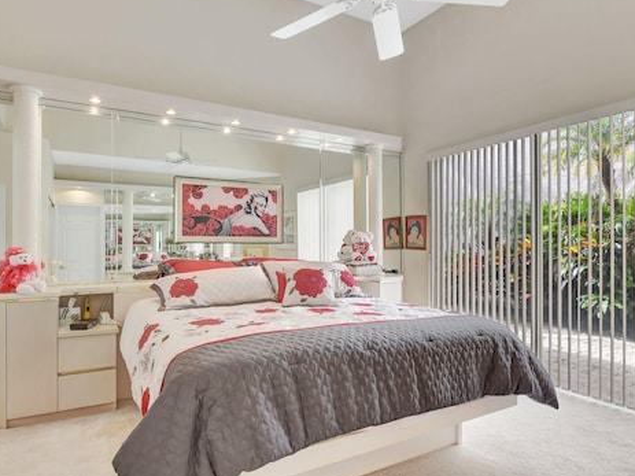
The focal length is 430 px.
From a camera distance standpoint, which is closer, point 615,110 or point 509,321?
point 615,110

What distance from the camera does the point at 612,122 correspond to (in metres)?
3.10

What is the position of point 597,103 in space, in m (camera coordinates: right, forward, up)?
(2.02, 3.23, 0.97)

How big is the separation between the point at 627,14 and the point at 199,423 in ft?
12.1

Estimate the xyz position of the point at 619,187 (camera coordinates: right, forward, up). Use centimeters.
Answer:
(205, 303, 34)

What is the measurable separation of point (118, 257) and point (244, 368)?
220 centimetres

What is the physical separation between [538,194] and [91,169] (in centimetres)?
355

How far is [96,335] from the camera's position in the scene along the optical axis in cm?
284

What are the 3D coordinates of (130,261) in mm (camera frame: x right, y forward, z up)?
(-1514, 3392, -190)

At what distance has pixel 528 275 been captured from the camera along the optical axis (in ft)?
11.8

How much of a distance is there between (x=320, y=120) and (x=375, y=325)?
2.86 meters

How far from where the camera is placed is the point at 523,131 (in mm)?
3660

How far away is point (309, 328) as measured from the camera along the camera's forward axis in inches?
81.8

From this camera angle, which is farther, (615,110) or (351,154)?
(351,154)

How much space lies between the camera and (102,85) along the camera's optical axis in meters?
3.13

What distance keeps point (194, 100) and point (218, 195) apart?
83 cm

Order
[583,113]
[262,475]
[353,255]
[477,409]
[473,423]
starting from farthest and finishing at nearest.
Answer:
[353,255], [583,113], [473,423], [477,409], [262,475]

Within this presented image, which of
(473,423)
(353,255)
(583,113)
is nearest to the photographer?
(473,423)

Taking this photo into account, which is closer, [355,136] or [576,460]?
[576,460]

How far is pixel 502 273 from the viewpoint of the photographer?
3.83m

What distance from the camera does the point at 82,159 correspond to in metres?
3.28

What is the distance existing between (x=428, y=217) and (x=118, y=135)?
10.2 ft

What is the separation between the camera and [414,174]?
481cm
